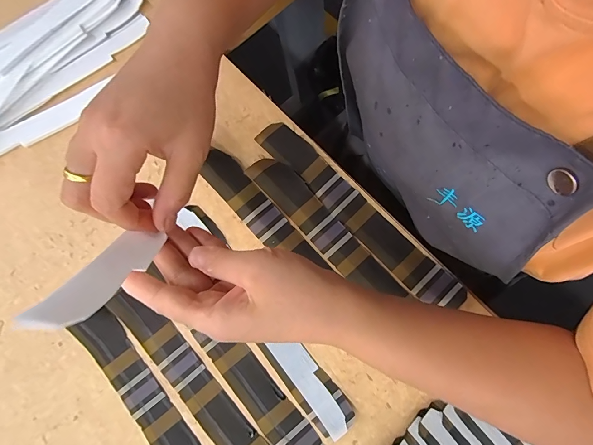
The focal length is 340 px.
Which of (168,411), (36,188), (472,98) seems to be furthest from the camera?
(36,188)

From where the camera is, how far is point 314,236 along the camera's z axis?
34.1cm

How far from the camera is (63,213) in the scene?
374 mm

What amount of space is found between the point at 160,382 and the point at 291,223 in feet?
0.63

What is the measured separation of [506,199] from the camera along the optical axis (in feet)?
0.61

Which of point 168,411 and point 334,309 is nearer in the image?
point 334,309

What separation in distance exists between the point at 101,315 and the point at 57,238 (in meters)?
0.09

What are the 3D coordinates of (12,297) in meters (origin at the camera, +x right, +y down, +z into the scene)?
(-0.274, 0.073, 0.365)

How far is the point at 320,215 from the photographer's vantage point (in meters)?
0.34

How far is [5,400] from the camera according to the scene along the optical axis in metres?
0.34

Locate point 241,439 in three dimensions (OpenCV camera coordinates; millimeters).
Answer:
(-48, 195, 311)

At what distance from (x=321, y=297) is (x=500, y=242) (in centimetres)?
12.1

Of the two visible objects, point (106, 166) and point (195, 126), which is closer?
point (106, 166)

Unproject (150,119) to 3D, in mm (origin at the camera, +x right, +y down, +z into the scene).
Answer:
(-78, -56, 194)

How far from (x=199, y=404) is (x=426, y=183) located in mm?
282

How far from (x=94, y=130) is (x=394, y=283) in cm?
26.6

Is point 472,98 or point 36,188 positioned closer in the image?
point 472,98

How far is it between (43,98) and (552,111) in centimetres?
47.5

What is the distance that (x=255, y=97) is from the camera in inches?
14.67

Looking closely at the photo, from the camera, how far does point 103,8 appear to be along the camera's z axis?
1.317 feet

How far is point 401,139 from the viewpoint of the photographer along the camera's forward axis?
24.0 cm

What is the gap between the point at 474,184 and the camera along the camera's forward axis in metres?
0.20

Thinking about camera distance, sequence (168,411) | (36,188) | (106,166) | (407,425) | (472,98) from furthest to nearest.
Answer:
(36,188) > (168,411) > (407,425) > (106,166) > (472,98)
